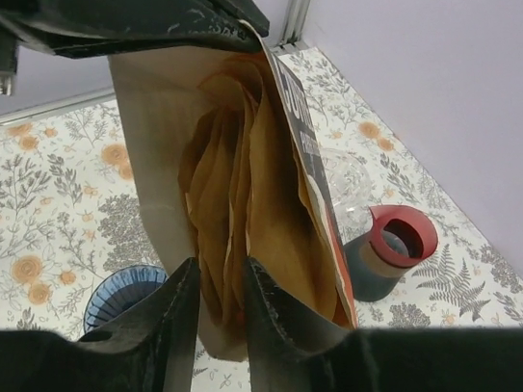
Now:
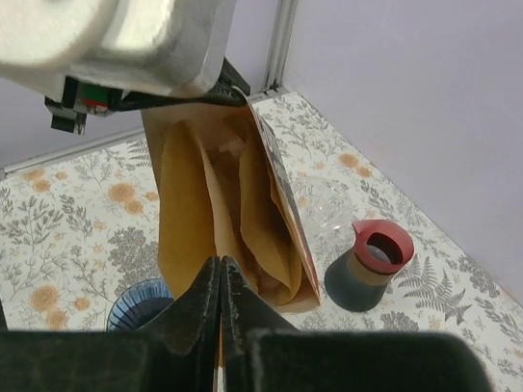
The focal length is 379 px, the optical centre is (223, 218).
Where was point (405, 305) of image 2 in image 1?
[418, 297]
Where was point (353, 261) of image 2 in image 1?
[367, 250]
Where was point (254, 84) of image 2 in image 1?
[270, 36]
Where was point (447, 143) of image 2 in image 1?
[486, 118]
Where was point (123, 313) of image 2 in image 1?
[105, 302]
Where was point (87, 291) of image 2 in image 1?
[73, 263]
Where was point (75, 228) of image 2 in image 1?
[63, 193]
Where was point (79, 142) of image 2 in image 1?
[72, 94]
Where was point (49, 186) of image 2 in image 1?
[37, 143]
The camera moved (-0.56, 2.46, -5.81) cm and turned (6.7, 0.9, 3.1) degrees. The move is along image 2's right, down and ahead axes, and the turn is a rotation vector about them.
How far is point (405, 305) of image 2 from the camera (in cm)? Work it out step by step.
Same point in image 1: (418, 297)
Lens distortion: small
With the camera's turn undone = (418, 297) rotated by (-6.7, -0.9, -3.1) degrees = (422, 333)
Disparity in y = 333 − 305 = 28 px
Pixels from centre = 333 − 218 = 115 px
Depth = (focal length × move down − pixels from centre × move ahead) / disparity = (379 × 2.46 − 115 × (-5.81)) / 28 = (932.34 − (-668.15)) / 28 = 1600.49 / 28 = 57.2 cm
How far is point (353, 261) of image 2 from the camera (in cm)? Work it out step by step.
Same point in image 1: (367, 250)
Lens distortion: small
With the camera's turn undone = (367, 250) rotated by (-6.7, -0.9, -3.1) degrees = (365, 287)
Disparity in y = 287 − 261 = 26 px
Pixels from centre = 287 − 218 = 69 px
Depth = (focal length × move down − pixels from centre × move ahead) / disparity = (379 × 2.46 − 69 × (-5.81)) / 26 = (932.34 − (-400.89)) / 26 = 1333.23 / 26 = 51.3 cm
